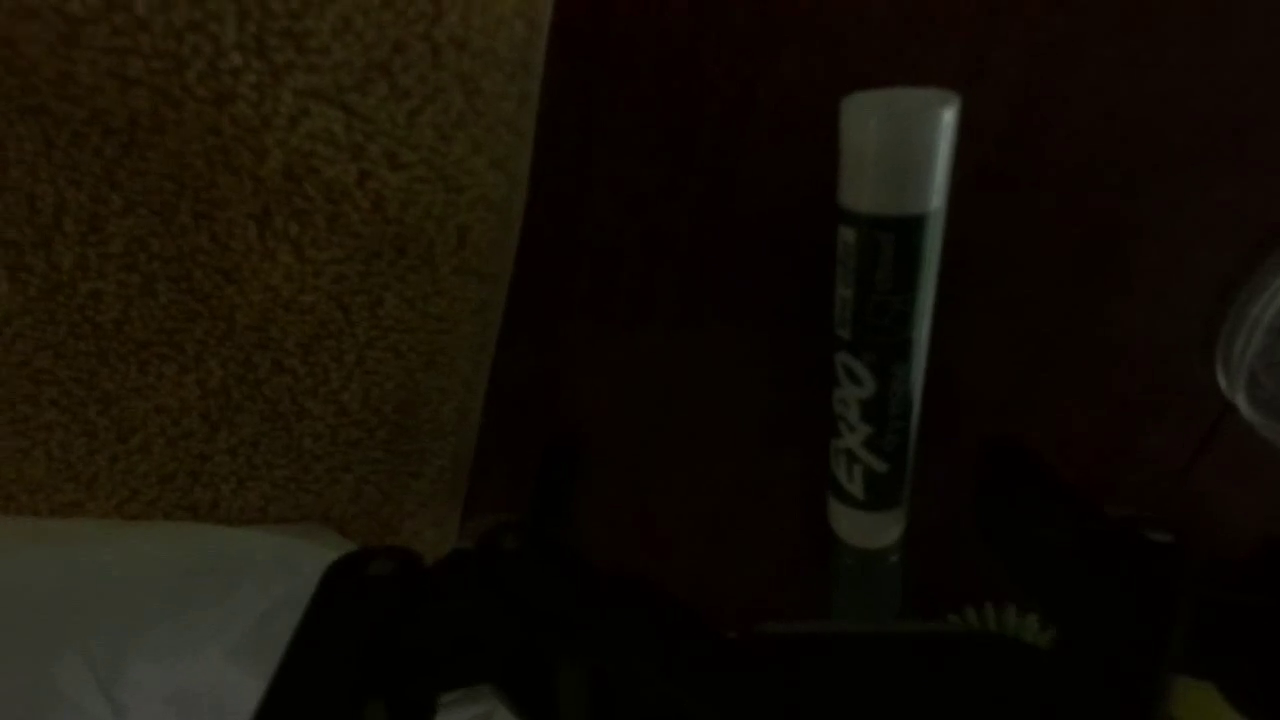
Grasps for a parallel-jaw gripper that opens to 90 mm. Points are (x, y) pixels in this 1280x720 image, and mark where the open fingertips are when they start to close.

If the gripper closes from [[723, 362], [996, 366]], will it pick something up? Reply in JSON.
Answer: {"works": true}

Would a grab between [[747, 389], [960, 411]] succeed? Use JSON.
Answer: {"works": true}

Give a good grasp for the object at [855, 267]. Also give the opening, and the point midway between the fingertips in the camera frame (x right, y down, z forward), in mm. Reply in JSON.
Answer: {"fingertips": [[766, 397], [955, 373]], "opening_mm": 39, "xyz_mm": [44, 4, 148]}

